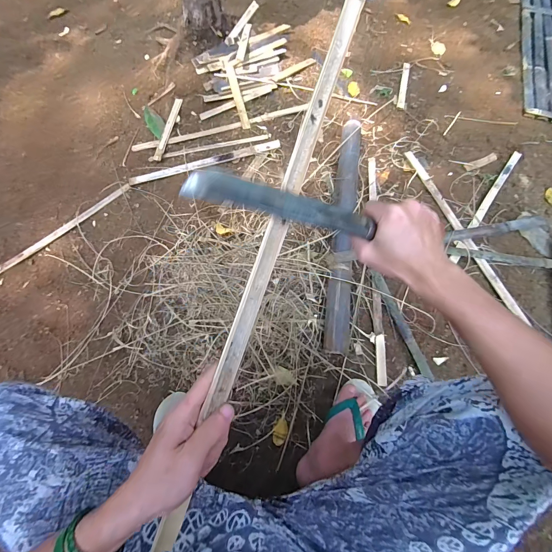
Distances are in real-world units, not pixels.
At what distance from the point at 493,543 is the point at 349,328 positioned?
0.492 metres

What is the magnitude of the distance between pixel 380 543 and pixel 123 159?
3.649 feet

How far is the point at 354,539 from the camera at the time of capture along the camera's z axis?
1.376 feet

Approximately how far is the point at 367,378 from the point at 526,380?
20.90 inches

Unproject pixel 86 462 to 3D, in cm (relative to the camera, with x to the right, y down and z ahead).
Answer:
(-24.1, 23.5, 39.3)

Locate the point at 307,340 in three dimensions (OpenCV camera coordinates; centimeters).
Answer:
(7.9, 16.1, 78.6)

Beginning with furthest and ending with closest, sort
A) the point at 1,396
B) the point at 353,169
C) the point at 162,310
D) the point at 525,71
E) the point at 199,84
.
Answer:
the point at 525,71
the point at 199,84
the point at 353,169
the point at 162,310
the point at 1,396

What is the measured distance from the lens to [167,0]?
1.259m

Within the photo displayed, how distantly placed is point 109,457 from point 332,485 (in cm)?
31.4

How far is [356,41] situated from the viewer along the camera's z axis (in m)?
1.232

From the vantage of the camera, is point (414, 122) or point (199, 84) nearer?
point (199, 84)

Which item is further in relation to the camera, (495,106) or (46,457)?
(495,106)

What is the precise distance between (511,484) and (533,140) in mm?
1249

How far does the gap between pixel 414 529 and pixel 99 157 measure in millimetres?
1176

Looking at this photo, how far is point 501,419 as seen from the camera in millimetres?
347

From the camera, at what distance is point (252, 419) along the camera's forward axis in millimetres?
737

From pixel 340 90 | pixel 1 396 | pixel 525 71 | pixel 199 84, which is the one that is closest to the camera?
pixel 1 396

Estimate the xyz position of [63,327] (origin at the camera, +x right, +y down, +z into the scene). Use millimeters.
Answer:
(-577, 137, 821)

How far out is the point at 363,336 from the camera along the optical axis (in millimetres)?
836

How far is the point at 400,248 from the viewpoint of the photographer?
355 mm

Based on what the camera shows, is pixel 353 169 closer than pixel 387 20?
Yes

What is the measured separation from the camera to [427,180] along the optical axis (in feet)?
3.268

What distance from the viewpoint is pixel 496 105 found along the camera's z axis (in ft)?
3.825
